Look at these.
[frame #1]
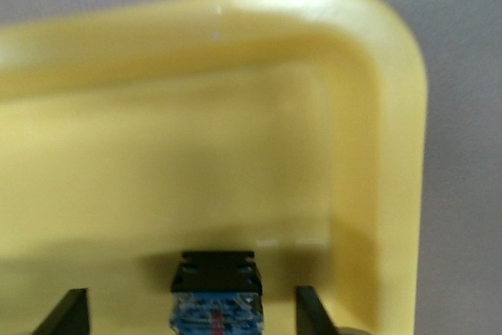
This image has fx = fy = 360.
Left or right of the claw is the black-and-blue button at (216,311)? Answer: Right.
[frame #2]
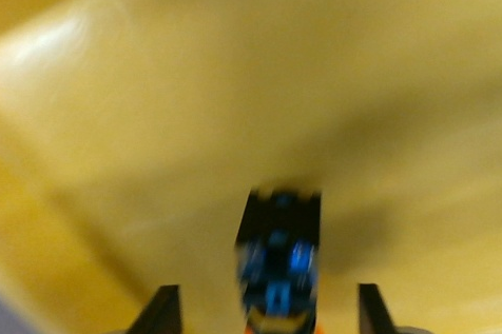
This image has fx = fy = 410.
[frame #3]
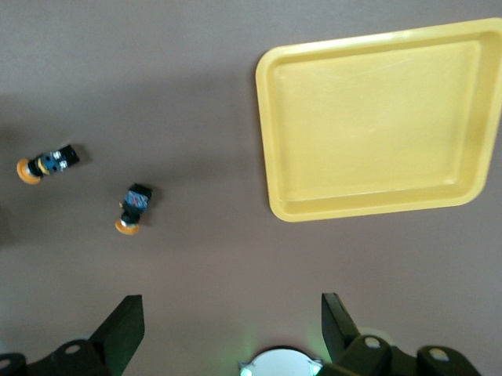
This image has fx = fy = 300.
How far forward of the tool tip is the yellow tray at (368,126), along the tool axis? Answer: Approximately 30.9 centimetres.
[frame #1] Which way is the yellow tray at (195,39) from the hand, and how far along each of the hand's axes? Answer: Right by 0.4 centimetres / up by 10.4 centimetres / back by 3.8 centimetres.
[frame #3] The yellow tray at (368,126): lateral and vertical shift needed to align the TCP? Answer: Right by 19.0 centimetres / up by 12.0 centimetres.
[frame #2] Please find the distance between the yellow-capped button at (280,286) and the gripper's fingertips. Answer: Approximately 1.9 centimetres.
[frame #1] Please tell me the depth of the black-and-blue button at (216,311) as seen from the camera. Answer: Approximately 14.3 centimetres.
